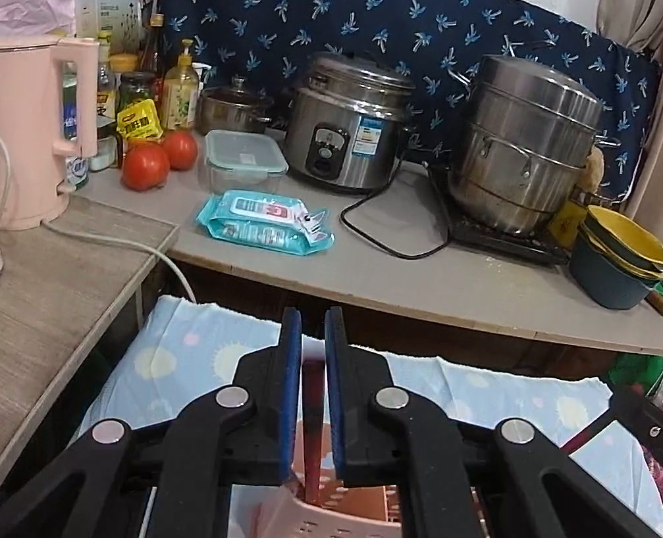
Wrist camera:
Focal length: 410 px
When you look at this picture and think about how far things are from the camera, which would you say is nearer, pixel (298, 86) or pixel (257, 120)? Pixel (298, 86)
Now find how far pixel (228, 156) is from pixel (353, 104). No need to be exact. 25 centimetres
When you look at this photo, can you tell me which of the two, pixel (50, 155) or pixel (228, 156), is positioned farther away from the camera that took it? Pixel (228, 156)
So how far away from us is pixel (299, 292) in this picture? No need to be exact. 56 centimetres
